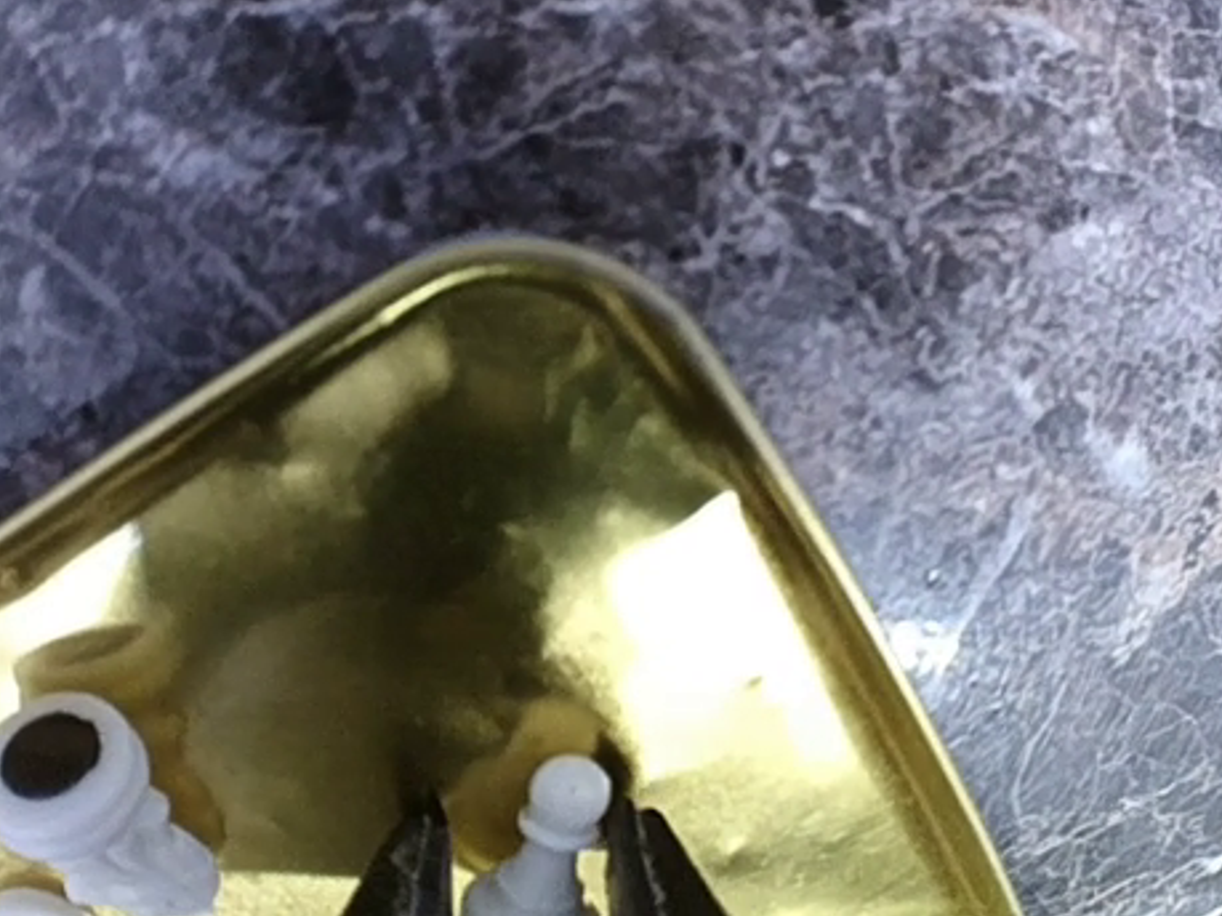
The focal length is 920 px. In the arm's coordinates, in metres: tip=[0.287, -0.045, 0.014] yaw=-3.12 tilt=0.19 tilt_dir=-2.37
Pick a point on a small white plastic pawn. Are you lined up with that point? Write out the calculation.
Small white plastic pawn: at (539, 896)
Spot straight below the gripper: (531, 849)
Gap right in the image ~ 0.000 m
Gap up in the image ~ 0.000 m
Image right, in the arm's axes = (cos(yaw), sin(yaw)) = (cos(-3.12), sin(-3.12)) = (-1.000, -0.022)
Image up, in the arm's axes = (-sin(yaw), cos(yaw)) = (0.022, -1.000)
Move = gap right * image right + gap up * image up = 0.000 * (-1.000, -0.022) + 0.000 * (0.022, -1.000) = (0.000, 0.000) m
New position = tip + move = (0.287, -0.045) + (0.000, 0.000) = (0.287, -0.045) m
Length of the move = sqrt(0.000**2 + 0.000**2) = 0.000 m
Lined up (within 0.02 m)? 0.000 < 0.02, so yes
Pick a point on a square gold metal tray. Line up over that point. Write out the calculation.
Square gold metal tray: at (797, 603)
Spot straight below the gripper: (531, 849)
Gap right in the image ~ 0.028 m
Gap up in the image ~ 0.029 m
Image right, in the arm's axes = (cos(yaw), sin(yaw)) = (cos(-3.12), sin(-3.12)) = (-1.000, -0.022)
Image up, in the arm's axes = (-sin(yaw), cos(yaw)) = (0.022, -1.000)
Move = gap right * image right + gap up * image up = 0.028 * (-1.000, -0.022) + 0.029 * (0.022, -1.000) = (-0.027, -0.030) m
New position = tip + move = (0.287, -0.045) + (-0.027, -0.030) = (0.260, -0.075) m
Length of the move = sqrt((-0.027)**2 + (-0.030)**2) = 0.040 m
Already lined up (within 0.02 m)? 0.040 >= 0.02, so no
